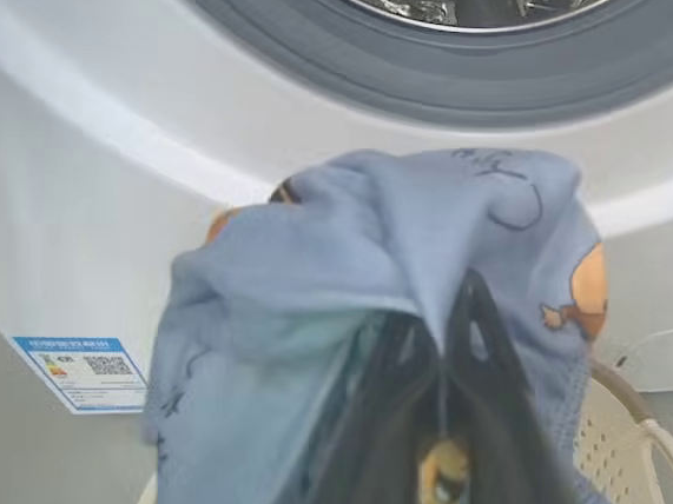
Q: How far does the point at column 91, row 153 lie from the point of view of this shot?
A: 28.6 cm
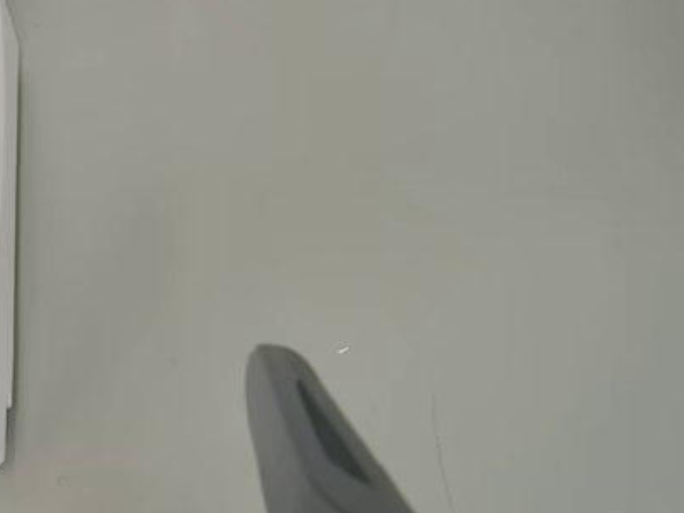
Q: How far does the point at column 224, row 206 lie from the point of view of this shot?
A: 56.8 cm
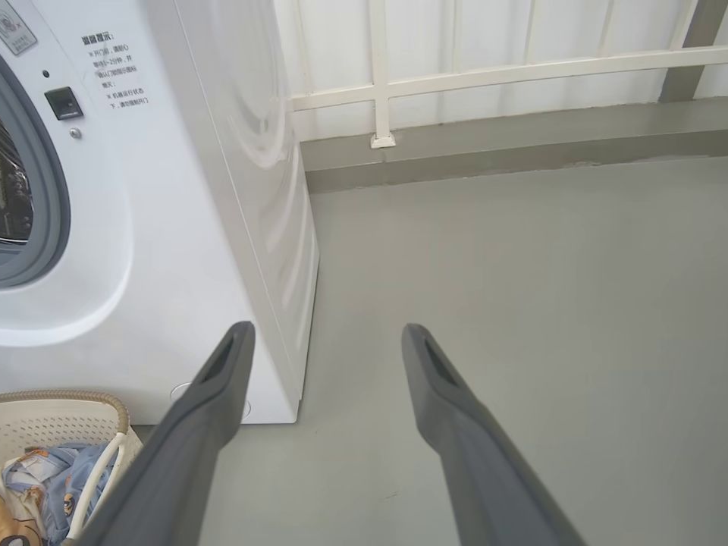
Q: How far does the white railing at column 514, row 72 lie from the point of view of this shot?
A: 100.3 cm
